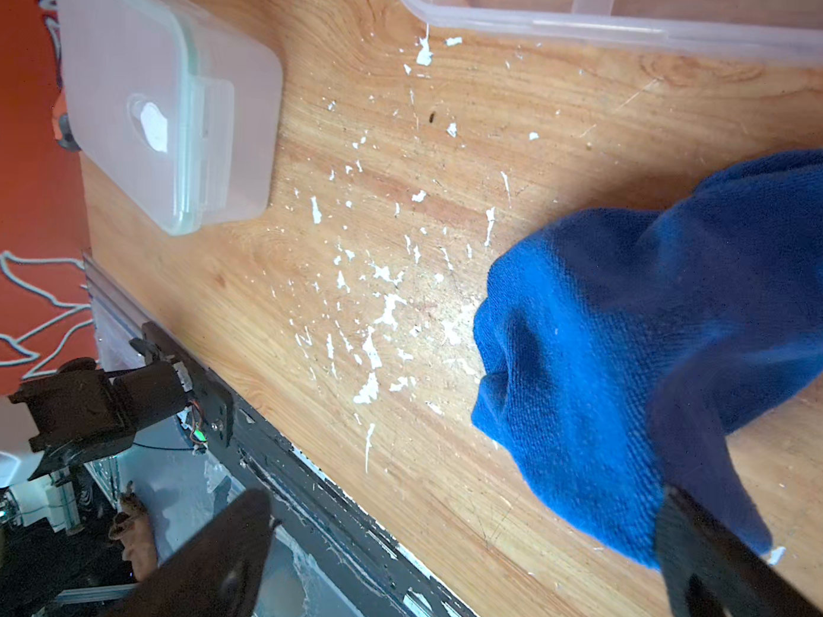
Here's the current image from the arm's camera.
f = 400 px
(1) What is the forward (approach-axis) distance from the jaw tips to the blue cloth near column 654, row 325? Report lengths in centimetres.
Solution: Approx. 4.0 centimeters.
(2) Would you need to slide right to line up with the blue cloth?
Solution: Yes.
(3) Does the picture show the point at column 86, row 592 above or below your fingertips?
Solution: Below.
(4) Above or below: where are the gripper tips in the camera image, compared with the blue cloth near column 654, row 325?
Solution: Below.
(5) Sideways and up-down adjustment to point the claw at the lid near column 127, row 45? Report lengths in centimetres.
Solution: 22.4 centimeters left; 10.0 centimeters up.
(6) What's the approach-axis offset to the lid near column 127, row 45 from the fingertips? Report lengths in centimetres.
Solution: Approx. 23.6 centimeters.
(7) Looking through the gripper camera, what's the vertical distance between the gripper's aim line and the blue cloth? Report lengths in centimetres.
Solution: 2.3 centimeters up.
